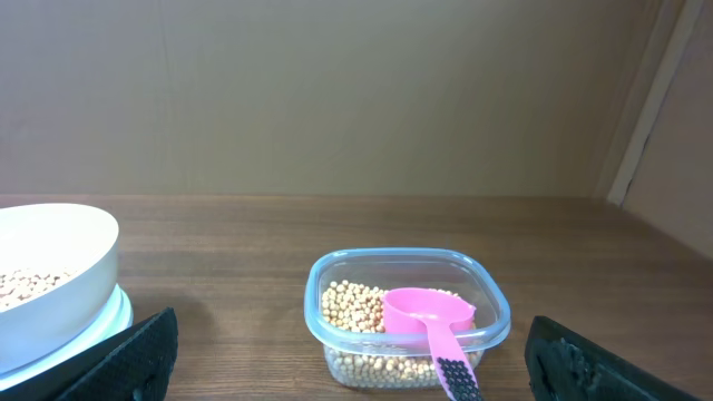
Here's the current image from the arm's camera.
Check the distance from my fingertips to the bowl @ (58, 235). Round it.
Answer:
37 centimeters
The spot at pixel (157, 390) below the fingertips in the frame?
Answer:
yes
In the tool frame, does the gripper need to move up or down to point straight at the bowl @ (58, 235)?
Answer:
down
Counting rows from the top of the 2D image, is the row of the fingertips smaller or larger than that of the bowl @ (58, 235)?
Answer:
larger
